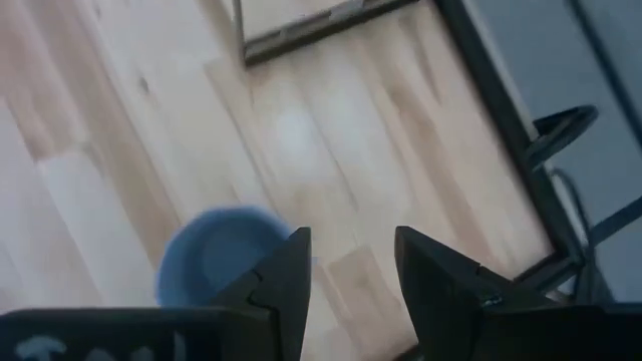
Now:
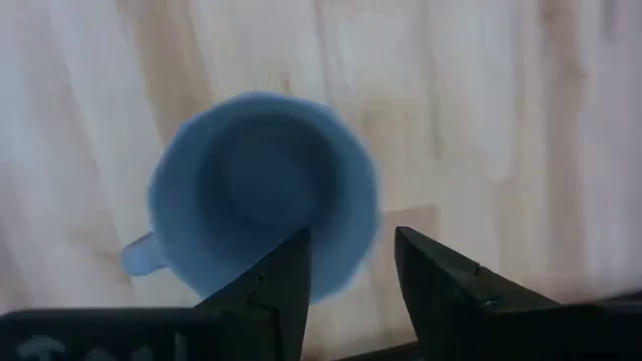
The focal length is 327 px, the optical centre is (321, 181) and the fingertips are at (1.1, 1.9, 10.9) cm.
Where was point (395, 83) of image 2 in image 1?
[311, 170]
